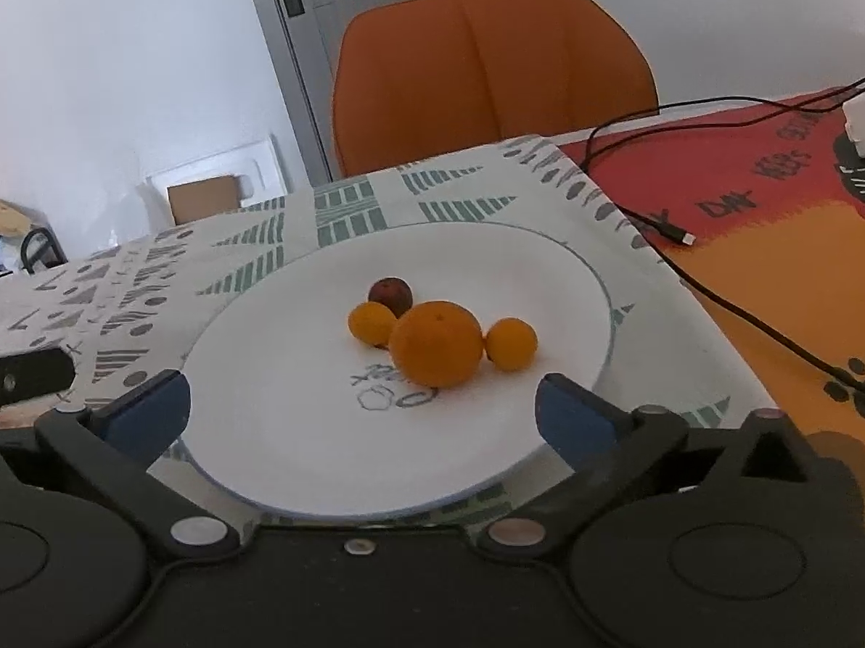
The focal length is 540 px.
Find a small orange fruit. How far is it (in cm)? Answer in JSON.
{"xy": [435, 344], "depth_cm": 23.2}
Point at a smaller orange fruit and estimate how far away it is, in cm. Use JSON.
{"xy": [511, 341], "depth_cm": 23.1}
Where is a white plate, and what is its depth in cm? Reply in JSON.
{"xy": [301, 423], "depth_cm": 24.6}
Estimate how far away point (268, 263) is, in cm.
41.6
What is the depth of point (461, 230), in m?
0.310
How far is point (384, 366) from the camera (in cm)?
27.1
